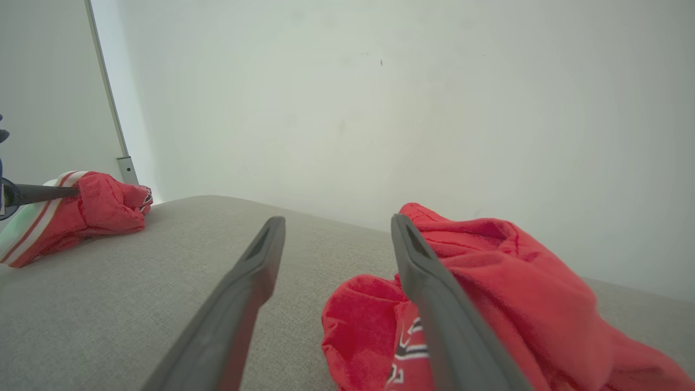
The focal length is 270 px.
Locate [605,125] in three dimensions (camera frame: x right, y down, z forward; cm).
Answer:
(33.4, -12.1, 33.2)

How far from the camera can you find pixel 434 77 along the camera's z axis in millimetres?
429

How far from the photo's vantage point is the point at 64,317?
7.57 inches

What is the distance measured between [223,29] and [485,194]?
28.70 inches

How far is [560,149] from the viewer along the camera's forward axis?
366mm

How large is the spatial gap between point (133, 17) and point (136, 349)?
1168 mm

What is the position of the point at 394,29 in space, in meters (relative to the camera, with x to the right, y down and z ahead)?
(0.074, -0.319, 0.440)

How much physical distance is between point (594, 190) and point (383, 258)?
0.32 m

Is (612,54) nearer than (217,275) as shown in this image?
No

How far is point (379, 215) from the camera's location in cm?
55.6

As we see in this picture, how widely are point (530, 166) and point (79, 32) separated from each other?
126.6 cm

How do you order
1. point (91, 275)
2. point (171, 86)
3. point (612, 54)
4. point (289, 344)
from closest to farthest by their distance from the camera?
point (289, 344), point (91, 275), point (612, 54), point (171, 86)

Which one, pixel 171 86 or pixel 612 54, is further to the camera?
pixel 171 86

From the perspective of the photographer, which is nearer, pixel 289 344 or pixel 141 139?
pixel 289 344

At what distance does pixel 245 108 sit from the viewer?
687mm

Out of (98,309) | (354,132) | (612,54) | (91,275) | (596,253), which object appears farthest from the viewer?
(354,132)

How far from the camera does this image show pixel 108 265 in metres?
0.26

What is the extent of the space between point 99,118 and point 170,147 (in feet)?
0.74

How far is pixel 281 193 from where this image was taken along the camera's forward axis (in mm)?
700

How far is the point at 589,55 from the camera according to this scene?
0.32 meters

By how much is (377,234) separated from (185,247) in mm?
226

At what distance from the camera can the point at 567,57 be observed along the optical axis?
0.33 metres

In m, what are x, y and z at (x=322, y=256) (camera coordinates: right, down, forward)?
(-0.029, 0.040, 0.276)
